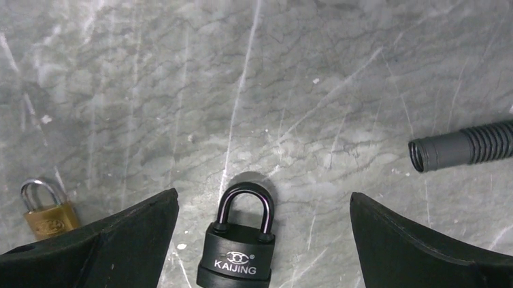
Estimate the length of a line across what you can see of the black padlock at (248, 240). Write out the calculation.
Actual span ≈ 5.1 cm
Opposite edges: (206, 231), (274, 246)
Span in pixels = √((274 - 206)² + (246 - 231)²) = 70 px
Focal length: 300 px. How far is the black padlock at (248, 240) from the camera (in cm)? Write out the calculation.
Depth = focal length × actual span / span in pixels = 300 × 5.1 / 70 = 21.9 cm
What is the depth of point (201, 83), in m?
0.205
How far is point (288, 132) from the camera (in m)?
0.212
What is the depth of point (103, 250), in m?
0.085
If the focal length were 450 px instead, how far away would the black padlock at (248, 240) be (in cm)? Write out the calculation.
Depth = focal length × actual span / span in pixels = 450 × 5.1 / 70 = 32.8 cm
